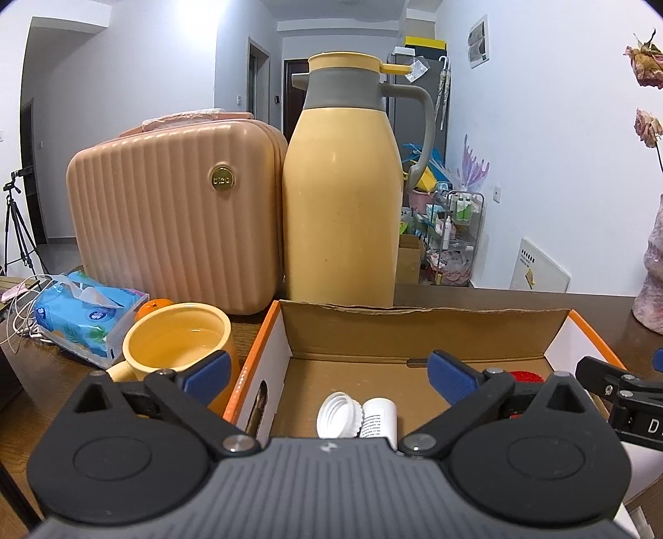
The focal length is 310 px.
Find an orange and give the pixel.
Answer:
(153, 307)

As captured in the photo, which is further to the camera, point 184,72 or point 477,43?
point 184,72

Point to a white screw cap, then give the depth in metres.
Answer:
(338,417), 0.215 metres

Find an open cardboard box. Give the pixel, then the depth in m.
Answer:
[414, 332], 0.295 m

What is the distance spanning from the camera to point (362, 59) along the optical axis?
260mm

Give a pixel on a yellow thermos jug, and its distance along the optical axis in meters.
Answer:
[342,199], 0.302 meters

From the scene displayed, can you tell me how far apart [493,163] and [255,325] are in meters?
1.763

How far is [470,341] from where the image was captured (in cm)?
29.7

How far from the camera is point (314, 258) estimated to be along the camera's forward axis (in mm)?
333

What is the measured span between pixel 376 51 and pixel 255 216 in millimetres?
4501

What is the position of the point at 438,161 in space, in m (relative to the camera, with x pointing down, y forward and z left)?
(-0.841, 2.038, -0.780)

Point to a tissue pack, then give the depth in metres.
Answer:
(89, 315), 0.258 metres

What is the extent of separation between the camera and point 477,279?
1.835 meters

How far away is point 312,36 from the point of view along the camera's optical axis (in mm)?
3437

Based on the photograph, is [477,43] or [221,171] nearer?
[221,171]

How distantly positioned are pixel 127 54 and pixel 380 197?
10.622 ft

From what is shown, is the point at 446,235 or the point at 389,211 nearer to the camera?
the point at 389,211

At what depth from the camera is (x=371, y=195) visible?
1.004 feet

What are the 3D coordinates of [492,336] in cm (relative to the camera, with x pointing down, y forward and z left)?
(6.3, 29.3, -17.2)

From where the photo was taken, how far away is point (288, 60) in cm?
366.1

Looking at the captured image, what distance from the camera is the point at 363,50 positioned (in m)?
3.499

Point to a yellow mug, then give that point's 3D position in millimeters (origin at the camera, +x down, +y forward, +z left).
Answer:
(178, 346), at (65, 262, 143)

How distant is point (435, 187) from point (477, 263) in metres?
0.664
